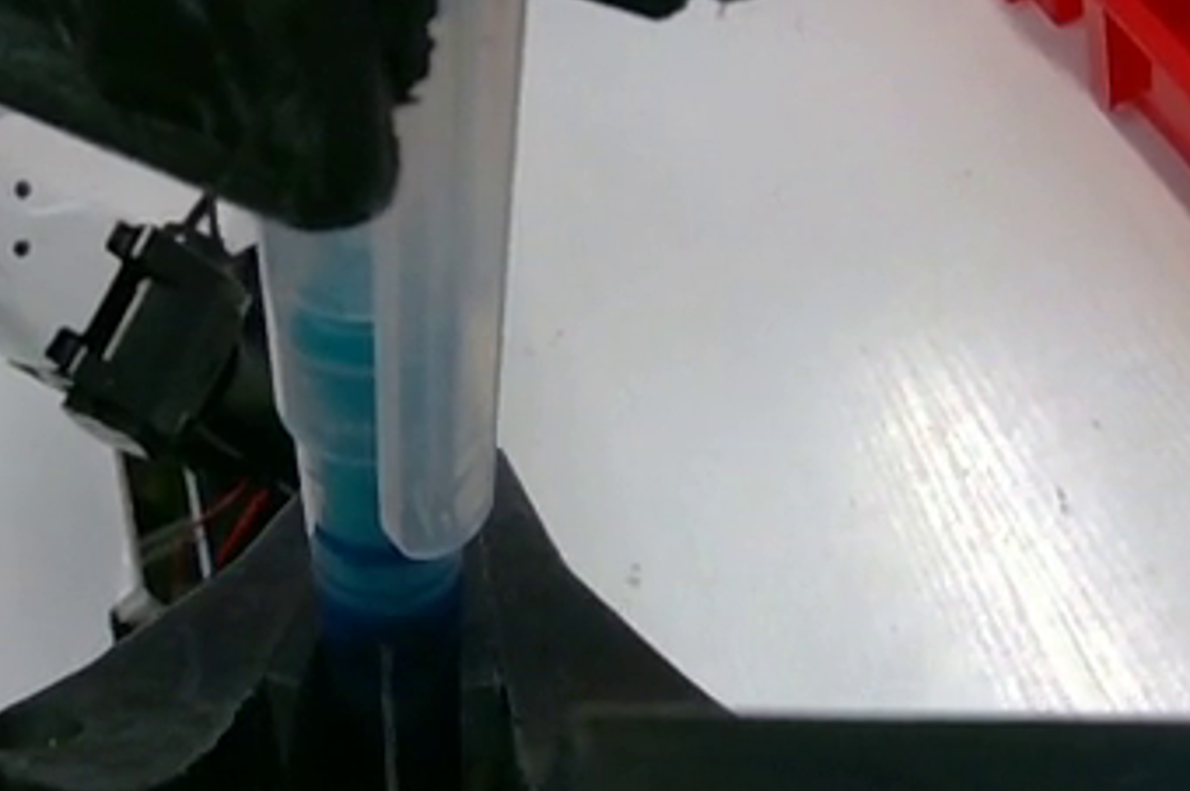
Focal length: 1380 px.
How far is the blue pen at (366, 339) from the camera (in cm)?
7.9
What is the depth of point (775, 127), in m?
0.615
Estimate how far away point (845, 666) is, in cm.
49.3
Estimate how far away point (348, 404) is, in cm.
7.8
